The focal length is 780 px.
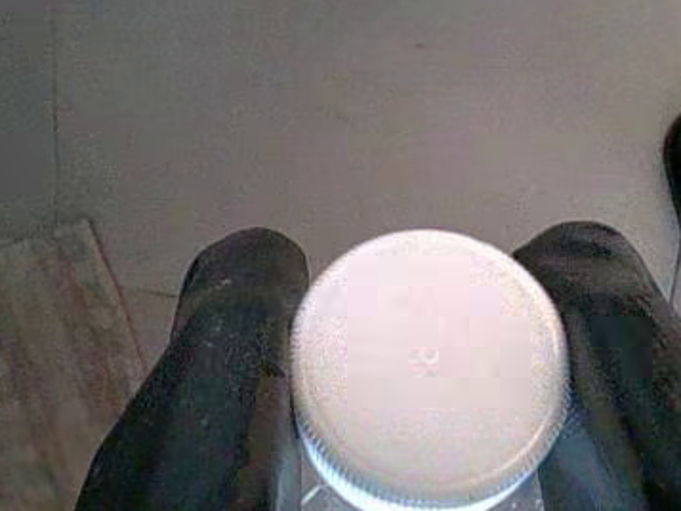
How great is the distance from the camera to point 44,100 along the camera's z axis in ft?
2.704

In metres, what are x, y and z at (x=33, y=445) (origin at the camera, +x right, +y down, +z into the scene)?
(-0.360, 0.222, 0.924)

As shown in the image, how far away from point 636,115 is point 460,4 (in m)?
0.176

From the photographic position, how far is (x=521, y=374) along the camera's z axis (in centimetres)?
7.4

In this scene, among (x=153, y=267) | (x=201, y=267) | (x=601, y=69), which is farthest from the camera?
(x=153, y=267)

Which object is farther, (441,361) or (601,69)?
(601,69)

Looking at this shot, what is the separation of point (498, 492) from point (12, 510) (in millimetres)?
1012

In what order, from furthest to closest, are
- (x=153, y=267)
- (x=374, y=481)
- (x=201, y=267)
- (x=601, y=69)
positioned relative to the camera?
(x=153, y=267), (x=601, y=69), (x=201, y=267), (x=374, y=481)

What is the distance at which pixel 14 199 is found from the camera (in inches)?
33.95

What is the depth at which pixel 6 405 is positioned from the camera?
931 mm

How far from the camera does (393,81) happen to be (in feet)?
2.276

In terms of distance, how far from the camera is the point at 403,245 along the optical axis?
0.081 metres

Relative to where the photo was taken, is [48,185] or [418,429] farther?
[48,185]

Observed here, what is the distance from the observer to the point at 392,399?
0.074 meters

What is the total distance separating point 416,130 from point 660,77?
20.9 cm

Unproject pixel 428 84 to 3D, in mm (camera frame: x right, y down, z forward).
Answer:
(78, -152, 684)

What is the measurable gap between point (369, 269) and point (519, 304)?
0.015 meters

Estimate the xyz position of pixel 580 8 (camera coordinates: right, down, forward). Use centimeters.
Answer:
(20.0, -20.5, 63.2)

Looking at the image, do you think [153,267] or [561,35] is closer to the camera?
[561,35]

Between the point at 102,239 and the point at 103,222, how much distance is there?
2.0cm

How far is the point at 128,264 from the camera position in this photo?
835 mm

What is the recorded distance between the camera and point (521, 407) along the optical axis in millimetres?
73

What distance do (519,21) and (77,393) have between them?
0.620 metres
